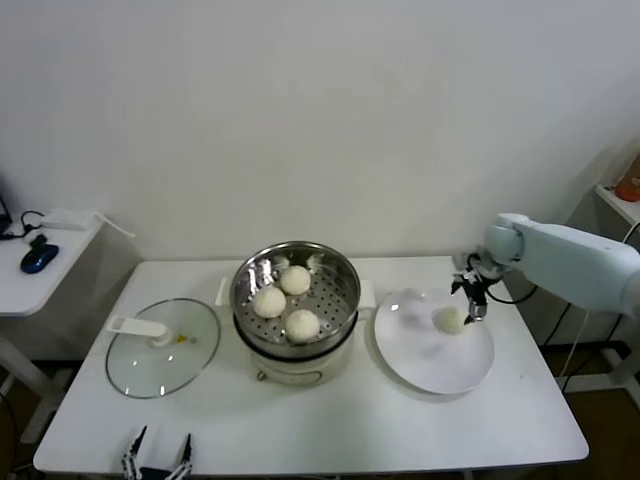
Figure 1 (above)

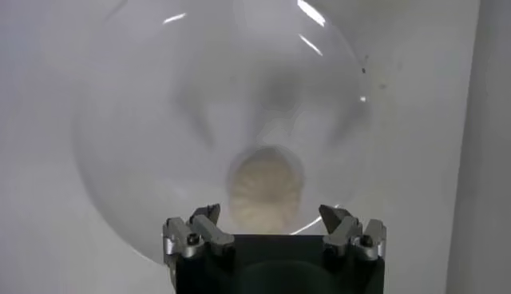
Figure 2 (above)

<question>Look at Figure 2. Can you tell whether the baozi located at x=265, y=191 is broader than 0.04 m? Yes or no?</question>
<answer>Yes</answer>
